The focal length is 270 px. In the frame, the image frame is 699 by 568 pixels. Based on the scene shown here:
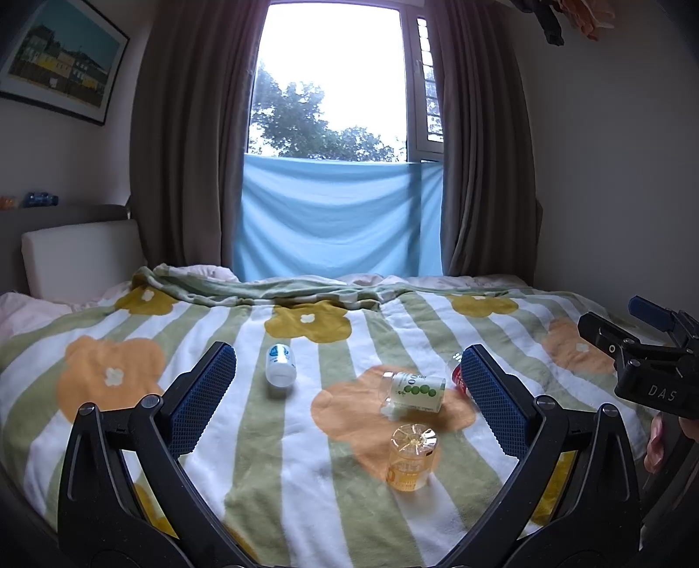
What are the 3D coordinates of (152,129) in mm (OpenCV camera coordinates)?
(-916, -656, 873)

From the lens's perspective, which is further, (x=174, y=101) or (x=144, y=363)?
(x=174, y=101)

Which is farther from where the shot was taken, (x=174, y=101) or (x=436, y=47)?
(x=436, y=47)

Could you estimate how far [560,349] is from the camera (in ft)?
1.743

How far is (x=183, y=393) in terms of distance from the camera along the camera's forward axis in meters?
0.070

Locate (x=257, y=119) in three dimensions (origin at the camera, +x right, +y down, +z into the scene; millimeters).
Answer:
(-470, -780, 1170)

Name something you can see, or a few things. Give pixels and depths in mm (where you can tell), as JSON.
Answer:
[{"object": "blue label", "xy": [275, 351], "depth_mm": 505}, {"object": "flowered blanket", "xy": [244, 437], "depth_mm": 330}, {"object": "headboard cushion", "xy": [80, 253]}, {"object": "clear orange plastic cup", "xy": [412, 457]}]

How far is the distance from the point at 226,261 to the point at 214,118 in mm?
657

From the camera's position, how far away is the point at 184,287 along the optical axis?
78.1 centimetres

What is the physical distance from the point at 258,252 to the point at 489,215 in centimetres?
119.3

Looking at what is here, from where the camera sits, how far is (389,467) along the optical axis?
0.269 metres

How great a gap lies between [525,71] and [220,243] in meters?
1.946

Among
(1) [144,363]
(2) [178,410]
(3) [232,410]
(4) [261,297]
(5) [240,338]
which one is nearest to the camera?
(2) [178,410]

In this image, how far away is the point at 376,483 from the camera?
26.9 centimetres

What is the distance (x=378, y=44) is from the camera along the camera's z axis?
117.6 centimetres

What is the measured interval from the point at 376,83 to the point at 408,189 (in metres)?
0.648

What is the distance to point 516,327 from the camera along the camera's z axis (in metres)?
0.641

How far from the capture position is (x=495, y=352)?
0.574 metres
